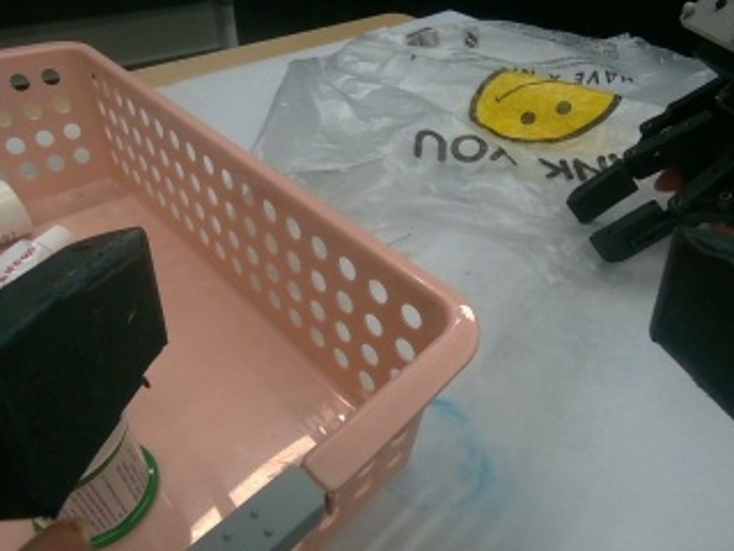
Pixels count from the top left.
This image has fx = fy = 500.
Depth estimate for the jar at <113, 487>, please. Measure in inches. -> 6.1 inches
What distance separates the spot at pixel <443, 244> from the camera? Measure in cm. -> 29.5 centimetres
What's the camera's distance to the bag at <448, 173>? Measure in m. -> 0.354 metres
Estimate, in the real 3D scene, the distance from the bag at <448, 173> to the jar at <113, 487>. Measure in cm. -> 27.7 centimetres
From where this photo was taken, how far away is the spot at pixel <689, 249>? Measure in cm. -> 7.1 centimetres
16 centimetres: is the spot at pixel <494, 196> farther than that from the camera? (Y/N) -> Y
